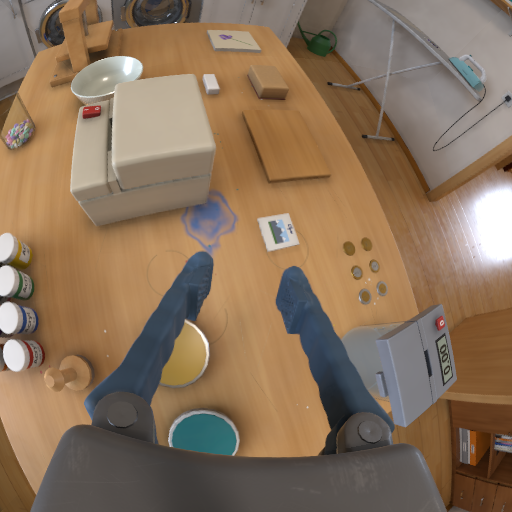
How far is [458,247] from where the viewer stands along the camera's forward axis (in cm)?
163.5

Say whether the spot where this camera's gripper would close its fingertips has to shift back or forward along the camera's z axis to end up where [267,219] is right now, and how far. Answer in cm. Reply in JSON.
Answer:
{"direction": "forward", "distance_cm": 18.7}

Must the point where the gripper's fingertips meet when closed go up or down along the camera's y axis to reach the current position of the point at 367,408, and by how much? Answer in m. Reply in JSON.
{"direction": "down", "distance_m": 0.038}

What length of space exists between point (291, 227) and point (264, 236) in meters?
0.045

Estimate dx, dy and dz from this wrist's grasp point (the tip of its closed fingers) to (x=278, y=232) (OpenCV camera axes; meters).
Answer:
(0.039, -0.051, 0.185)

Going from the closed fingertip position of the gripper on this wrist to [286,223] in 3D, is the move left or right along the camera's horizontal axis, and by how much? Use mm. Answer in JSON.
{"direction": "right", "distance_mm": 52}

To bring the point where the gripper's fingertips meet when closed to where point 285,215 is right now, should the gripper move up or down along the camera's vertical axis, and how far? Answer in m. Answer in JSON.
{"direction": "up", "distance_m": 0.077}

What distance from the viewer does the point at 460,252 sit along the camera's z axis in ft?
5.338

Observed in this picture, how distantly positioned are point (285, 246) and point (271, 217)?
0.047 meters

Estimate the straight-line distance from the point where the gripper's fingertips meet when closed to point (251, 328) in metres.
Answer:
0.158

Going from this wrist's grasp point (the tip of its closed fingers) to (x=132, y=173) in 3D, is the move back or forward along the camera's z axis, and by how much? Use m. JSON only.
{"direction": "forward", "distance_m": 0.048}

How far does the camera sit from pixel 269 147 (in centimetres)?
39.3

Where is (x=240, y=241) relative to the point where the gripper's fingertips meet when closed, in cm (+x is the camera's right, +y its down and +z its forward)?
(-1.4, -3.7, 17.0)

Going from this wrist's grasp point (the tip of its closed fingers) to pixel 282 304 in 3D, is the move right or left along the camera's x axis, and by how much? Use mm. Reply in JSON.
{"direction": "right", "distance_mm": 25}

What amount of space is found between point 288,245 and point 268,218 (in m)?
0.048

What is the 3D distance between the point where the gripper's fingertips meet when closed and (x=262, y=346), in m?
0.169

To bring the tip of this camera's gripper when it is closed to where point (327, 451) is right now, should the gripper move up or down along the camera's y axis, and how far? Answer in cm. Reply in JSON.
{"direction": "down", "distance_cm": 5.2}

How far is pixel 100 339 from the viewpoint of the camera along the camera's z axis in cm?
26.2

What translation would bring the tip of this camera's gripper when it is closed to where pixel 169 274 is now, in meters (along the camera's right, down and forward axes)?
(-0.102, 0.006, 0.133)

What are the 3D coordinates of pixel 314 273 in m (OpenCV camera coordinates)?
(0.084, 0.025, 0.360)
